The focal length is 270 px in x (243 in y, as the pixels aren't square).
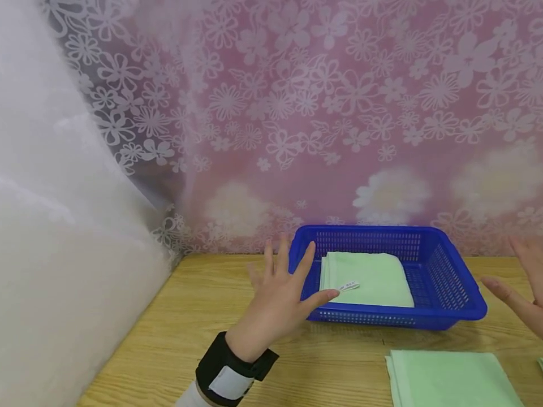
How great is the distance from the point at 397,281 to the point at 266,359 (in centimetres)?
34.1

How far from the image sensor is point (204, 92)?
492 millimetres

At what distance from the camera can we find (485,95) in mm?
447

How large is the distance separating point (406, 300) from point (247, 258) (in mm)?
424

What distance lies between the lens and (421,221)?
2.073 feet

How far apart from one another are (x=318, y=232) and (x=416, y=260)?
25.6 cm

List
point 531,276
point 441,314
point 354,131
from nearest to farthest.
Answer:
point 531,276, point 441,314, point 354,131

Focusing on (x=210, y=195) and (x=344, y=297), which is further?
(x=210, y=195)

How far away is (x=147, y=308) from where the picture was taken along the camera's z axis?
0.655 metres

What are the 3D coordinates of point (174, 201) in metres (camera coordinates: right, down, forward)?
(-0.237, -0.005, 0.695)

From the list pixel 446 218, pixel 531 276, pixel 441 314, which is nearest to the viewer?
pixel 531 276

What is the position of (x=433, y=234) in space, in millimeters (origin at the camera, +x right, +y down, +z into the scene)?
(383, 80, 612)

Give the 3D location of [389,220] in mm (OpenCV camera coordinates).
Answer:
(294, 48, 651)

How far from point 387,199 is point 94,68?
24.81 inches

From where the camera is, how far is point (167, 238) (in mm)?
754

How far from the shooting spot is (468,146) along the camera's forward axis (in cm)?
50.5

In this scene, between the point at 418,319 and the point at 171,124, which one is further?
the point at 171,124

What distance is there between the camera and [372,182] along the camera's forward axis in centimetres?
59.6

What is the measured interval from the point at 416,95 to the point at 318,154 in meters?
0.216

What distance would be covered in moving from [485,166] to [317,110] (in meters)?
0.369

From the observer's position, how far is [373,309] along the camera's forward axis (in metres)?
0.451

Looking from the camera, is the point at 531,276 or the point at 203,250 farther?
the point at 203,250

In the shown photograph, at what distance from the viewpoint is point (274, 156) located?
0.587 meters
